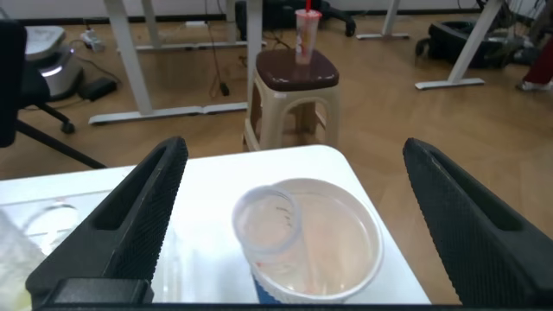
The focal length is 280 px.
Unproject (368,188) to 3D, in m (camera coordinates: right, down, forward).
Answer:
(0.420, 0.135, 1.251)

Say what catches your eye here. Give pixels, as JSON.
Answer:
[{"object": "empty clear tube", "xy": [268, 222]}]

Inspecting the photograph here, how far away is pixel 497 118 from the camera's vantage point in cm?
173.6

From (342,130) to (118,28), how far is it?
1.186 m

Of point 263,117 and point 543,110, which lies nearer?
point 263,117

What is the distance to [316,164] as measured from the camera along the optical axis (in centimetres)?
32.0

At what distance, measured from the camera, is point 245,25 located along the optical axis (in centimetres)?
238.1

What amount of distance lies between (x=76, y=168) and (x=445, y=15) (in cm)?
394.7

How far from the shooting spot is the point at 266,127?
1.063 meters

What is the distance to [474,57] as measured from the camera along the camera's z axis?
221.3 cm

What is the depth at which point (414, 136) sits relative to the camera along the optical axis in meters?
1.559

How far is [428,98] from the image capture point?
1862mm

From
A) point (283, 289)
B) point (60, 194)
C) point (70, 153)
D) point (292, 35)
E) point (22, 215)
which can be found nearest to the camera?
point (283, 289)

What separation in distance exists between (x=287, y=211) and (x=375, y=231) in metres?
0.050

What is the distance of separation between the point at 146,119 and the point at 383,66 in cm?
173.7

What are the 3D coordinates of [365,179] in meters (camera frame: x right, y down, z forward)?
(0.420, 0.096, 1.298)

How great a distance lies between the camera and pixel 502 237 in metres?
0.081

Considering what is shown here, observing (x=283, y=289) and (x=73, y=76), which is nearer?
(x=283, y=289)
